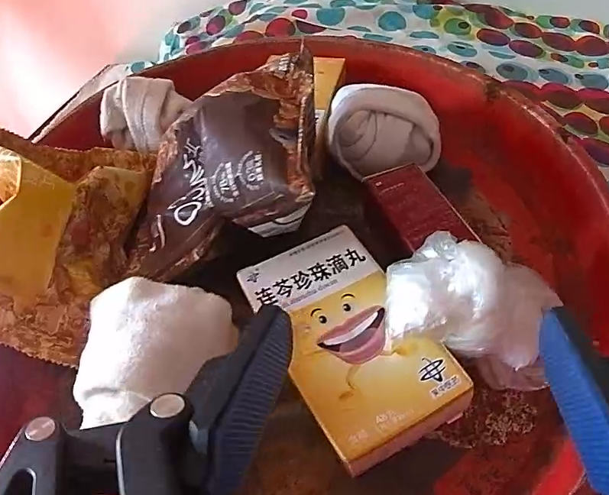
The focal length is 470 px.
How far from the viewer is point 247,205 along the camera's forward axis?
0.156 metres

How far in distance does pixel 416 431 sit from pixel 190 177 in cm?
13.3

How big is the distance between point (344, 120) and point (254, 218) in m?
0.085

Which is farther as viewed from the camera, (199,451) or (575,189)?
(575,189)

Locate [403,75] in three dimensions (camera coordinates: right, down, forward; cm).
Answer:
(6.0, -10.7, 27.5)

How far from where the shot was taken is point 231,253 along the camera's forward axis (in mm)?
190

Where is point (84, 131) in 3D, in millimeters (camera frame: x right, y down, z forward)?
(-142, -66, 268)

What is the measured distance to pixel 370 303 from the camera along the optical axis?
173 millimetres

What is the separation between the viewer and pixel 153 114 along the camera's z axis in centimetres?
24.6

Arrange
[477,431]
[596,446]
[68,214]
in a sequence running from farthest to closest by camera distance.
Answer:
[68,214] → [477,431] → [596,446]

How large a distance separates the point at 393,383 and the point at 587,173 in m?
0.134

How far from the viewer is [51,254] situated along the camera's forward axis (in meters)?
0.183

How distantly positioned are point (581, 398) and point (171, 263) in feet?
0.492

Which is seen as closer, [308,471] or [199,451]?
[199,451]

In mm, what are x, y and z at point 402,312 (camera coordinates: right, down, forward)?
(31, 21, 150)

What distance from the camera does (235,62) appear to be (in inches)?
11.56

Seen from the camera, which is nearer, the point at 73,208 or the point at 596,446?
the point at 596,446

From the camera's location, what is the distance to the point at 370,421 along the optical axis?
144 millimetres

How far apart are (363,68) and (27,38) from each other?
0.801m

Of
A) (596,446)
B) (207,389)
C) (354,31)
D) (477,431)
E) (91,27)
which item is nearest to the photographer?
(596,446)

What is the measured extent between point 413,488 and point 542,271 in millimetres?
118

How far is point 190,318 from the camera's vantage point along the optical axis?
158 mm

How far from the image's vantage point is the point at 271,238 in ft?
0.664
